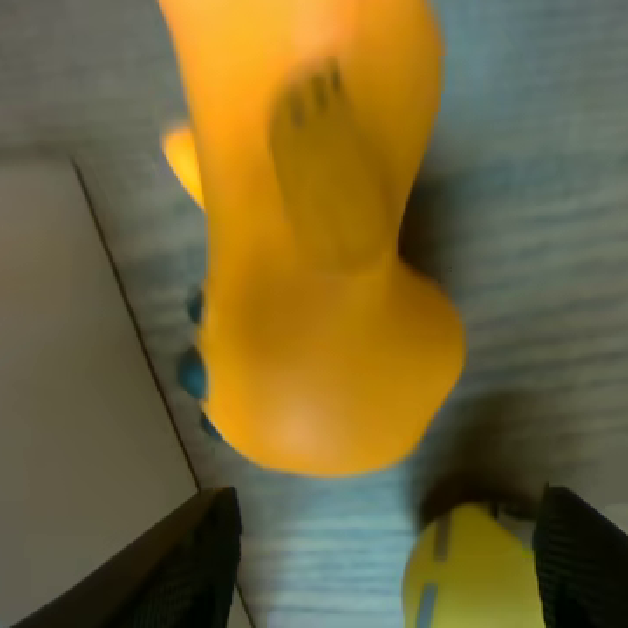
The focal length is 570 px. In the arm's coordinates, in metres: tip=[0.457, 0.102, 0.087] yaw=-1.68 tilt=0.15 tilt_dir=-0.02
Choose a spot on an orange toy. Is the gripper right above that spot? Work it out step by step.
Orange toy: at (330, 330)
Spot straight below the gripper: (379, 418)
Error right in the picture ≈ -0.010 m
Error up in the picture ≈ 0.022 m
Picture right, in the arm's axes = (cos(yaw), sin(yaw)) = (cos(-1.68), sin(-1.68)) = (-0.109, -0.994)
Picture up, in the arm's axes = (-sin(yaw), cos(yaw)) = (0.994, -0.109)
Move = error right × picture right + error up × picture up = -0.010 × (-0.109, -0.994) + 0.022 × (0.994, -0.109) = (0.023, 0.008) m
Goal = tip + move = (0.457, 0.102) + (0.023, 0.008) = (0.480, 0.110) m
Distance to move = √(0.023² + 0.008²) = 0.024 m
Lined up (within 0.02 m)? 0.024 ≥ 0.02, so no
